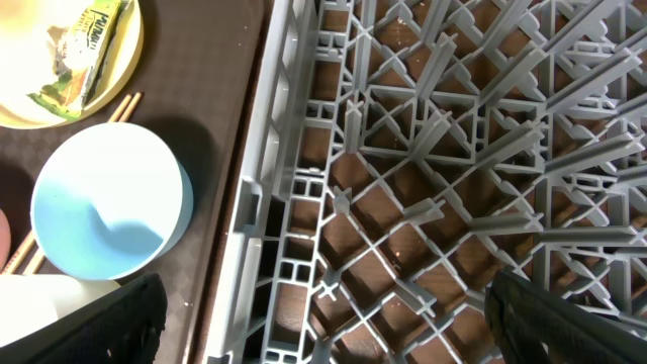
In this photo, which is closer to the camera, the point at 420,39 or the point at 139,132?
the point at 139,132

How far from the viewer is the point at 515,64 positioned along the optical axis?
0.702ft

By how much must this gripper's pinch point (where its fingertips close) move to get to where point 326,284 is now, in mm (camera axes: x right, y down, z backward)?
(4, 41, -146)

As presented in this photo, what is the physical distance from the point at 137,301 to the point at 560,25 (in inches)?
14.36

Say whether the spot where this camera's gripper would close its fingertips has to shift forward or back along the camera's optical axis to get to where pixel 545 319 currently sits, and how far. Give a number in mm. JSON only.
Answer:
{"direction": "back", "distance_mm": 23}

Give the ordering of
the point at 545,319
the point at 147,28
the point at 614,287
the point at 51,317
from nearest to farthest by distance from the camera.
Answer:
the point at 545,319 < the point at 51,317 < the point at 614,287 < the point at 147,28

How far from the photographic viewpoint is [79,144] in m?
0.255

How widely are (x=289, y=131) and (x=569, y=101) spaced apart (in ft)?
0.701

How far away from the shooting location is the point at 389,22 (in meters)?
0.301

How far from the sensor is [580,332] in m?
0.063

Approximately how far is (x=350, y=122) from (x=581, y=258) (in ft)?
0.681

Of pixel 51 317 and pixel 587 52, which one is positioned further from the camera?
pixel 587 52

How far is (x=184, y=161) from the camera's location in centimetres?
29.4

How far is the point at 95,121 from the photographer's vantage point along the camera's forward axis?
307mm

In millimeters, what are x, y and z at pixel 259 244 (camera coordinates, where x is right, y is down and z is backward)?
(-40, 41, -215)

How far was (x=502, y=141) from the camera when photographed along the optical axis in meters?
0.219

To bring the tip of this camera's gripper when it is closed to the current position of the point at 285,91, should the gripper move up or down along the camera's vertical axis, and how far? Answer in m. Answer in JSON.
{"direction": "up", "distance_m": 0.098}

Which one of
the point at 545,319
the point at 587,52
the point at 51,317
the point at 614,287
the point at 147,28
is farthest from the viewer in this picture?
the point at 147,28

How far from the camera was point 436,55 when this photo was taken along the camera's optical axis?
21.4cm

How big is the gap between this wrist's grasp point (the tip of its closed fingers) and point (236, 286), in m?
0.096

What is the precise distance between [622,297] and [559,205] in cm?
7.6

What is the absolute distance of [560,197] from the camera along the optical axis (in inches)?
10.13

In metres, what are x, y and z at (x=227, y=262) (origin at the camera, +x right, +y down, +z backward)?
(-0.050, 0.044, -0.176)

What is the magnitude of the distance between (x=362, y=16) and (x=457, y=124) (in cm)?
13.0

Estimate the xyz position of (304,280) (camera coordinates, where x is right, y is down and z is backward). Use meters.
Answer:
(-0.013, 0.079, -0.261)

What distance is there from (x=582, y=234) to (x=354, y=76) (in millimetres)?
189

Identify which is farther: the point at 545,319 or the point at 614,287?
the point at 614,287
